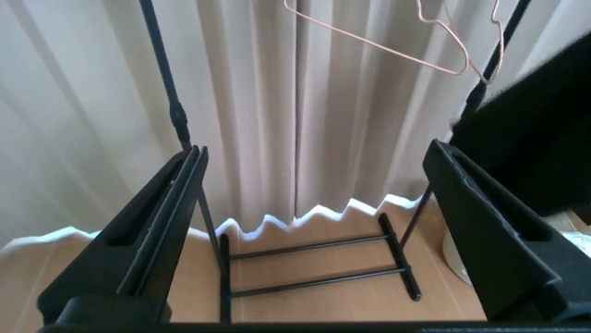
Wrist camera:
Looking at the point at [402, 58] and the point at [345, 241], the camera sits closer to the point at [402, 58].
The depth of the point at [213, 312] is 116.7 centimetres.
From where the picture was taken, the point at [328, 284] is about 124.8 centimetres away.
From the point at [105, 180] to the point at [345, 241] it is 101.3 centimetres.
